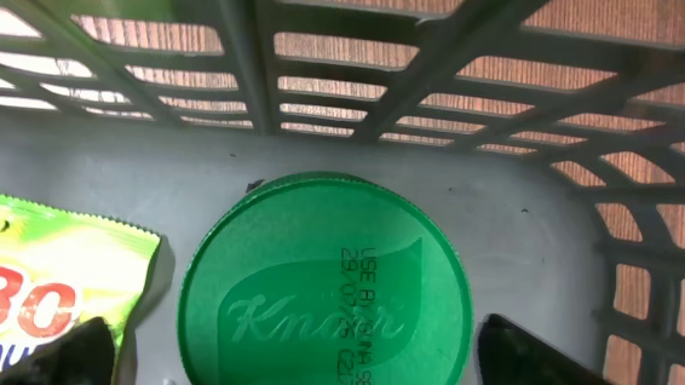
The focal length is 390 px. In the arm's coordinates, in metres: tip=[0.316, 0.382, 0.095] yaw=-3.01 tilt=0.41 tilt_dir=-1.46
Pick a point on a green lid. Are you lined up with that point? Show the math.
Green lid: pixel (326, 306)
Going straight down, the gripper lands at: (295, 338)
Error right in the picture ~ 0.007 m
Error up in the picture ~ 0.011 m
Picture right, in the arm's axes = (cos(yaw), sin(yaw)) = (cos(-3.01), sin(-3.01)) = (-0.991, -0.131)
Picture up, in the arm's axes = (-sin(yaw), cos(yaw)) = (0.131, -0.991)
Move = error right * picture right + error up * picture up = 0.007 * (-0.991, -0.131) + 0.011 * (0.131, -0.991) = (-0.005, -0.012) m
Target = tip + move = (0.316, 0.382) + (-0.005, -0.012) = (0.311, 0.370) m
Distance to move = sqrt((-0.005)**2 + (-0.012)**2) = 0.013 m
Lined up (within 0.02 m)? 0.013 < 0.02, so yes
